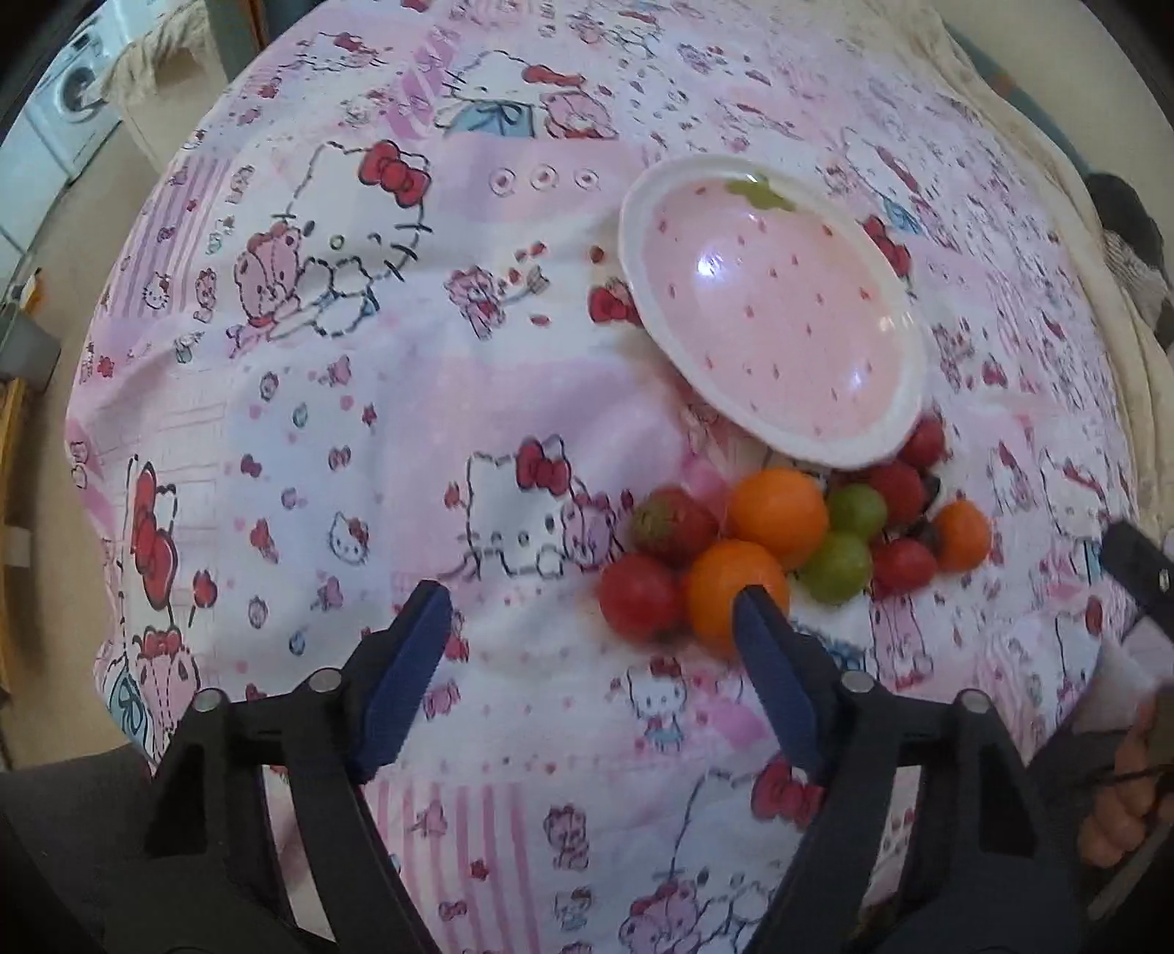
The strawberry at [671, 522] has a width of 29 millimetres.
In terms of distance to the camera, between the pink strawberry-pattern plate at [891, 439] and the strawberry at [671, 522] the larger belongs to the pink strawberry-pattern plate.
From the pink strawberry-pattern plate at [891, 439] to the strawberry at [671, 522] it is 136 millimetres.
